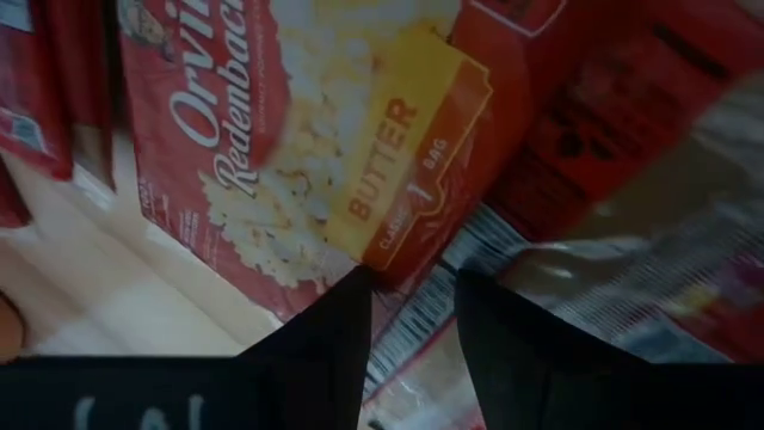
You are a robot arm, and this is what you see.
end effector centering move for the red bag at (x=32, y=124) (centimeters; positive means right and up) = (-12.9, +4.1)
end effector to the red bag at (x=32, y=124) axial (centimeters) = 3.5
